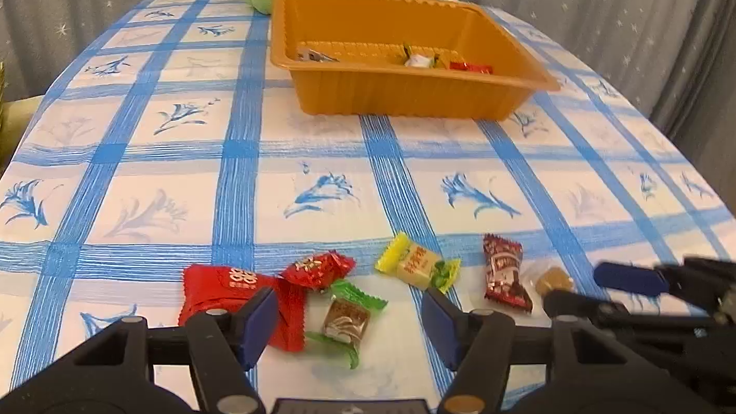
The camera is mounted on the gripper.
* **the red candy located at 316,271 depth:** 0.20 meters
